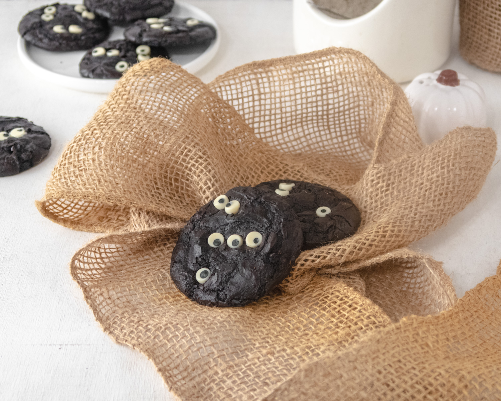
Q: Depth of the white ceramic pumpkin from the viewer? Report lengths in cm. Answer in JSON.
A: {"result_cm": 56.3}
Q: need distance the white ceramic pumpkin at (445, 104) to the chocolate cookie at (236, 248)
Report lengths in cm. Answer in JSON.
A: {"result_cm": 21.3}
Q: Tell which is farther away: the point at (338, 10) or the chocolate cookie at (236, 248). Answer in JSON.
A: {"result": "point at (338, 10)"}
